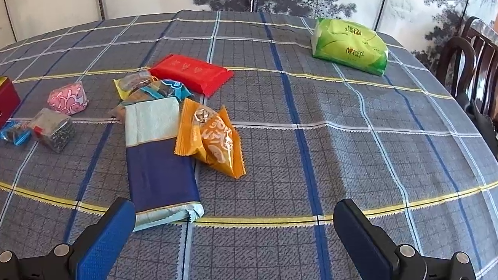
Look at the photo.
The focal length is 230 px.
After mirroring the image left-to-right, is the green packet at (350, 44) on the left or right side? Format: JSON
=> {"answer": "left"}
If you slide a sheet of paper down over the printed photo from its top edge, which of the orange packet at (208, 136) or the green packet at (350, 44) gets hidden first? Format: JSON
=> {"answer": "the green packet"}
If the green packet at (350, 44) and the orange packet at (208, 136) were packed into a tray keeping their left-to-right order from the photo, which end would the green packet at (350, 44) go in, left or right? Format: JSON
=> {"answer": "right"}
When a scanner sweeps this picture from top to bottom, does it reach the orange packet at (208, 136) earlier than the green packet at (350, 44)? Format: JSON
=> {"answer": "no"}
If a function returns true when its first argument is farther from the camera, does `check(the orange packet at (208, 136), the green packet at (350, 44))` return true? Format: JSON
=> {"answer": "no"}
